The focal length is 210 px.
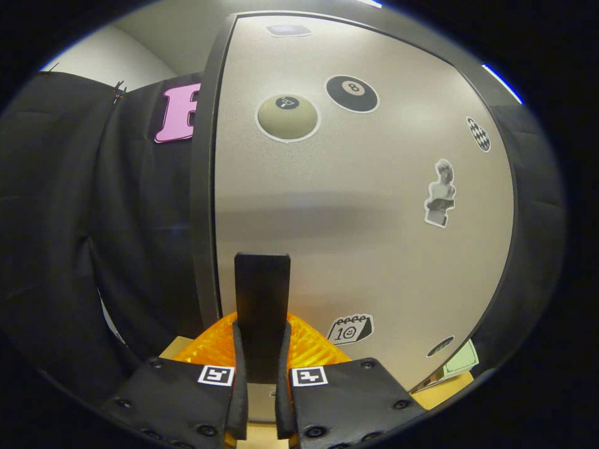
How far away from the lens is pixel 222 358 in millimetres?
67

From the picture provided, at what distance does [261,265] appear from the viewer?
0.097 m

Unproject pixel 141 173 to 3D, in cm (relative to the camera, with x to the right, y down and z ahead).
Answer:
(-63.4, -24.9, 60.9)

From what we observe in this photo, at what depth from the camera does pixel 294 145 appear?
124 mm

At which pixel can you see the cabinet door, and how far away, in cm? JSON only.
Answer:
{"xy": [362, 211], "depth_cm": 13.4}

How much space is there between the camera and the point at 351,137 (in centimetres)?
12.7

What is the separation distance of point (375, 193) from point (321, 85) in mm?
102

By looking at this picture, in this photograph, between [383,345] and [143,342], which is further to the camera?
[143,342]

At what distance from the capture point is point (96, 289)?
0.529m

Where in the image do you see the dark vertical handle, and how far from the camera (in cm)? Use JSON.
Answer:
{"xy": [262, 306], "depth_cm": 9.7}

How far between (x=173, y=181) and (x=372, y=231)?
2.533ft

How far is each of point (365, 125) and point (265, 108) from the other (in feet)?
0.240

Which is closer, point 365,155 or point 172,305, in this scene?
point 365,155

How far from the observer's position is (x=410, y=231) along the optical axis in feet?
0.450

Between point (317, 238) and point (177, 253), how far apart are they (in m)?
0.736

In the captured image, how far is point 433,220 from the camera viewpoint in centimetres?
14.1

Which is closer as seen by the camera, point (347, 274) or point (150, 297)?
point (347, 274)

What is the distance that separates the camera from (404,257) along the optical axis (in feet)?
0.448

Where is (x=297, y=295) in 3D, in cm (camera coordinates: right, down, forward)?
(0.0, 5.5, 13.2)
